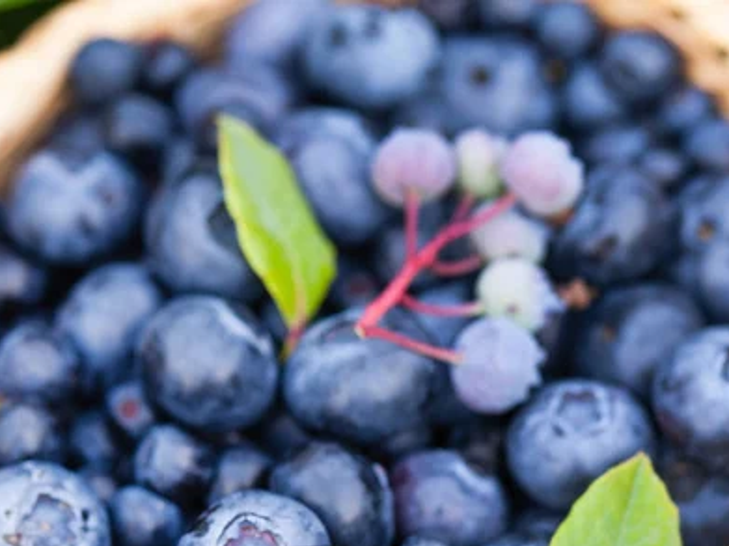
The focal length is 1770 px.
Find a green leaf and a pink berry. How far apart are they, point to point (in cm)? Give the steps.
Green leaf: pixel (275, 222), depth: about 20.5 cm
Pink berry: pixel (412, 166), depth: about 20.6 cm
Gap across the image: about 1.7 cm
Depth gap = 20.6 - 20.5 = 0.1 cm
Distance = sqrt(gap across the image^2 + depth gap^2) = sqrt(1.7^2 + 0.1^2) = 1.7 cm
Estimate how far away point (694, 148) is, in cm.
21.6
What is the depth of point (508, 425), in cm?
20.5
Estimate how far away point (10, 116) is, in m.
0.226
